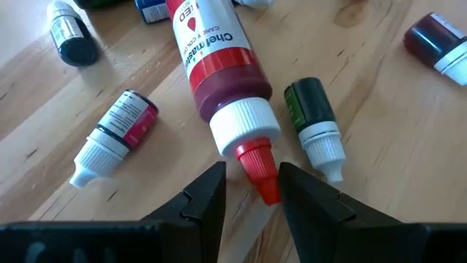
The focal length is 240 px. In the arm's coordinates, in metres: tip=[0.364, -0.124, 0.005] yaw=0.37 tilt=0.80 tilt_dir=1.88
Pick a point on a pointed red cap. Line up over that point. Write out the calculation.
Pointed red cap: pixel (260, 164)
Spot straight below the gripper: (256, 174)
Offset right in the picture ≈ -0.002 m
Offset up in the picture ≈ -0.002 m
Picture right, in the arm's axes = (cos(yaw), sin(yaw)) = (cos(0.37), sin(0.37)) = (0.932, 0.362)
Picture up, in the arm's axes = (-sin(yaw), cos(yaw)) = (-0.362, 0.932)
Move = offset right × picture right + offset up × picture up = -0.002 × (0.932, 0.362) + (-0.002) × (-0.362, 0.932) = (-0.001, -0.003) m
New position = tip + move = (0.364, -0.124) + (-0.001, -0.003) = (0.363, -0.127) m
Distance to move = √((-0.001)² + (-0.003)²) = 0.003 m
Lined up already (within 0.02 m)? 0.003 < 0.02, so yes
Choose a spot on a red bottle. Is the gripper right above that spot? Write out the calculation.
Red bottle: pixel (218, 66)
Spot straight below the gripper: (256, 174)
Offset right in the picture ≈ -0.019 m
Offset up in the picture ≈ 0.037 m
Picture right, in the arm's axes = (cos(yaw), sin(yaw)) = (cos(0.37), sin(0.37)) = (0.932, 0.362)
Picture up, in the arm's axes = (-sin(yaw), cos(yaw)) = (-0.362, 0.932)
Move = offset right × picture right + offset up × picture up = -0.019 × (0.932, 0.362) + 0.037 × (-0.362, 0.932) = (-0.031, 0.028) m
New position = tip + move = (0.364, -0.124) + (-0.031, 0.028) = (0.333, -0.096) m
Distance to move = √((-0.031)² + 0.028²) = 0.042 m
Lined up (within 0.02 m)? 0.042 ≥ 0.02, so no
